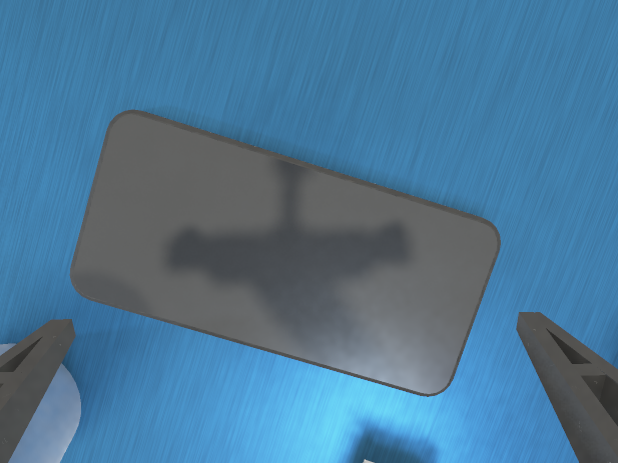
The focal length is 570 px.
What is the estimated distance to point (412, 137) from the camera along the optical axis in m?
0.219

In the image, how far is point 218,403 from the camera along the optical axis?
0.232m

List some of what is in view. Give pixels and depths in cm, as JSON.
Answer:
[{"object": "phone", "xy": [281, 254], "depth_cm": 21.6}]

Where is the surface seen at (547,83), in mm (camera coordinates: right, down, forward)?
(91, -57, 218)

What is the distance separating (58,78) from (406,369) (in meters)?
0.173

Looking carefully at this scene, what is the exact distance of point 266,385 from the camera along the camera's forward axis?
23.2 cm

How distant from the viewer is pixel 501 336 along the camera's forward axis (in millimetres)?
231

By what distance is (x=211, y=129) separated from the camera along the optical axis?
217mm

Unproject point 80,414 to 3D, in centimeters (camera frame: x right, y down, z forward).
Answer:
(-9.3, 7.4, 23.1)

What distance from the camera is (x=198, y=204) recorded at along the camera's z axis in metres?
0.212

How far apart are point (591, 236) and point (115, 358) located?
196mm

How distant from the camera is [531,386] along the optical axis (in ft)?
0.770

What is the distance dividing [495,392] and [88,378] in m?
0.166

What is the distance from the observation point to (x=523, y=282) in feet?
0.750

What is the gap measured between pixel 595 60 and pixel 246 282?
6.22 inches
